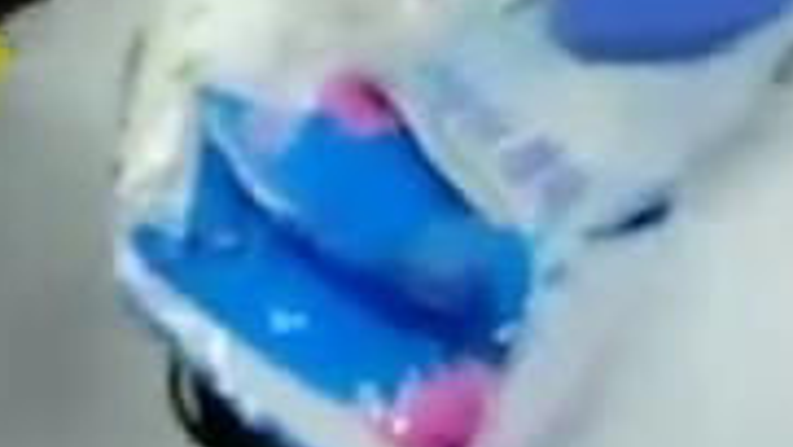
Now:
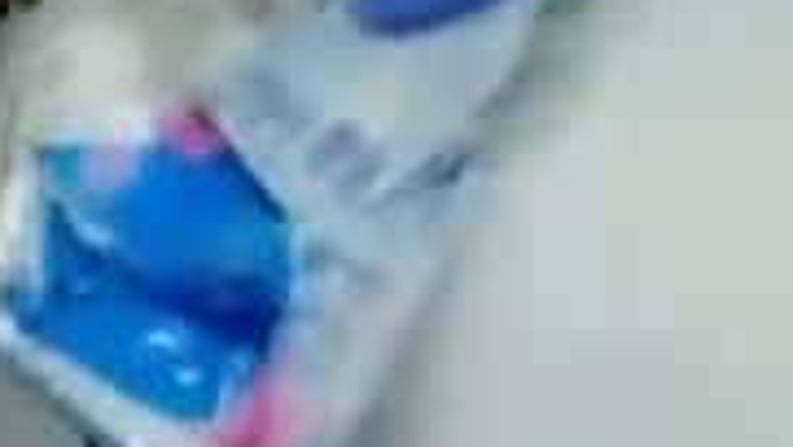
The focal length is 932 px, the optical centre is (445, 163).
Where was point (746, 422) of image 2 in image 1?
out of view
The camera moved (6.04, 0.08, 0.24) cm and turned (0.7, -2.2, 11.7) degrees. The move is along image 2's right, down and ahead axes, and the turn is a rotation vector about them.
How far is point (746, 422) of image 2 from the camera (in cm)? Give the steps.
In image 1: out of view, so can't triangulate
Depth ≈ 15.5 cm
